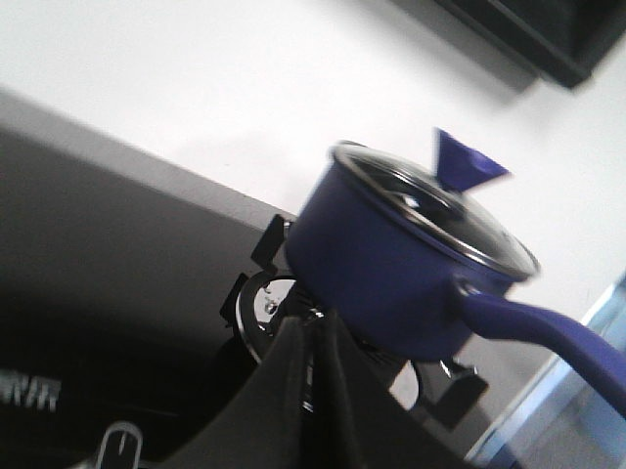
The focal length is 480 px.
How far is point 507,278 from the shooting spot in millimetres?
294

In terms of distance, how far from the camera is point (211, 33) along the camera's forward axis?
0.52m

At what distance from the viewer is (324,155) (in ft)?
2.00

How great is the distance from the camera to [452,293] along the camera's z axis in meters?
0.28

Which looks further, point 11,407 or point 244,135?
point 244,135

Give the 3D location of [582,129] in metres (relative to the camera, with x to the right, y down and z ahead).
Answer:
(0.367, -0.117, 0.665)

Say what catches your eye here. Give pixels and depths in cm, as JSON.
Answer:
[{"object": "pot", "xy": [390, 265], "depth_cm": 29.2}]

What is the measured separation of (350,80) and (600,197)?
0.44 meters

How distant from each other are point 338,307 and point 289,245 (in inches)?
2.67

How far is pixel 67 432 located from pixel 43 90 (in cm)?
40.4

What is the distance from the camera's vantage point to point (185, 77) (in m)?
0.53

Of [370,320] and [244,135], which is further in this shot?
[244,135]

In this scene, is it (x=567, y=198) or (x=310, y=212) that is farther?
(x=567, y=198)

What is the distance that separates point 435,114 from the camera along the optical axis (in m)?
0.61

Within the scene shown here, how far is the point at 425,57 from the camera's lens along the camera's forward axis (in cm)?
57.5

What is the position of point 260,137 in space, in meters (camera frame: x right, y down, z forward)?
(-0.064, -0.094, 0.581)

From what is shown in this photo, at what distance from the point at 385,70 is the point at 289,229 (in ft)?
0.87

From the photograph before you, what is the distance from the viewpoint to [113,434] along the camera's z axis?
0.20m
